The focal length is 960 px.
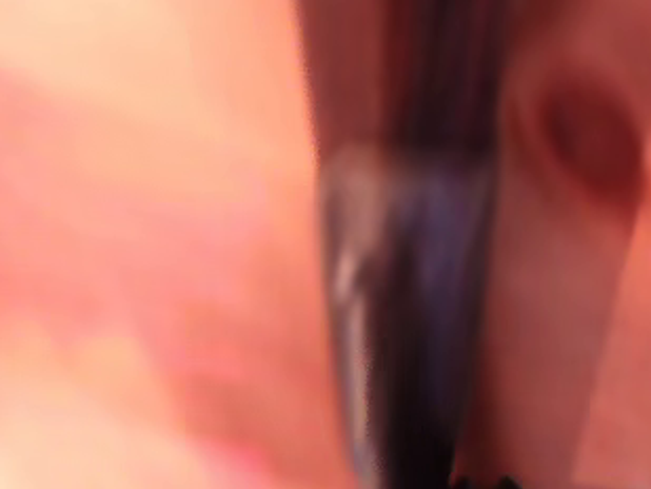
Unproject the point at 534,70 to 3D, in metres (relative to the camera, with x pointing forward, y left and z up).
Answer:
(0.118, -0.026, 0.022)

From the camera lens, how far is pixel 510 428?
13.3 centimetres

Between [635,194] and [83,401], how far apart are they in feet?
0.316

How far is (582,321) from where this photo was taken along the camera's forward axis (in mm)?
124

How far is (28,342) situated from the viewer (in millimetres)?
165

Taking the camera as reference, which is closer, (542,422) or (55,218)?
(542,422)

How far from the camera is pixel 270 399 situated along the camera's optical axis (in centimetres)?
14.8

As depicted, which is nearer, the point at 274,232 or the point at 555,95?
the point at 555,95

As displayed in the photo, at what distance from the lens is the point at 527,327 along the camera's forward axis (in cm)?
12.8

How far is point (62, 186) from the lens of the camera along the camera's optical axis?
0.153 meters

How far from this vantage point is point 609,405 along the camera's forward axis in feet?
0.413

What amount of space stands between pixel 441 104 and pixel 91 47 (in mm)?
52

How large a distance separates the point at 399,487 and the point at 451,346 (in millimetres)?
22

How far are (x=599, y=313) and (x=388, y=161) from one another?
0.035m

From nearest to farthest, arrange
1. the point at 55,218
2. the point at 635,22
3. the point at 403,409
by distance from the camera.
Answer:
the point at 635,22 < the point at 403,409 < the point at 55,218

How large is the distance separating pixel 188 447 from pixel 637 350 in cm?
7.4

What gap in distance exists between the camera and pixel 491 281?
128 mm

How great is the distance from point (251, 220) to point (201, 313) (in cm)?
1.8

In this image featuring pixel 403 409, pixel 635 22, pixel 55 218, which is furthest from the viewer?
pixel 55 218

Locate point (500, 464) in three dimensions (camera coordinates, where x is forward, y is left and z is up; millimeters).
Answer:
(135, -25, -32)

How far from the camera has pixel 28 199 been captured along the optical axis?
6.16 inches

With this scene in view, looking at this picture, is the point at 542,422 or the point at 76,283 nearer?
the point at 542,422

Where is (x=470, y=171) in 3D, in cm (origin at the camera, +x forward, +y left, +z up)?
(12.5, -1.9, 1.0)
